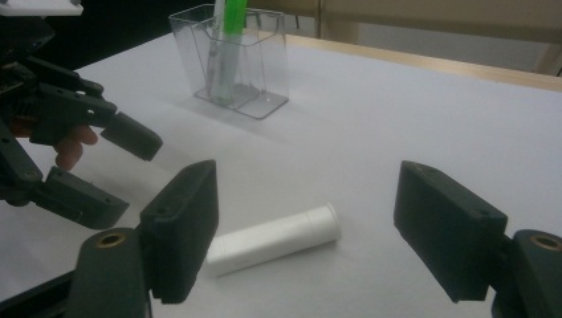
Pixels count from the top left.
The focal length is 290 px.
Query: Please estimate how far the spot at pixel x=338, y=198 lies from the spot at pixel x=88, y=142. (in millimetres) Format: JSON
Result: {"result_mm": 201}
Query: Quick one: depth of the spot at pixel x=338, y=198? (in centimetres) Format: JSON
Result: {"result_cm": 23.7}
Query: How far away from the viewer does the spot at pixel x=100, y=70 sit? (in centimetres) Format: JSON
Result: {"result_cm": 48.7}
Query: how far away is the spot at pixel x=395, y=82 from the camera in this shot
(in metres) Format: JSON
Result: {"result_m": 0.376}
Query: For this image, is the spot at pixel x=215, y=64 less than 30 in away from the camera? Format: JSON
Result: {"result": true}
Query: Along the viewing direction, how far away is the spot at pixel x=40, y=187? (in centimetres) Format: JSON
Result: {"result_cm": 14.7}
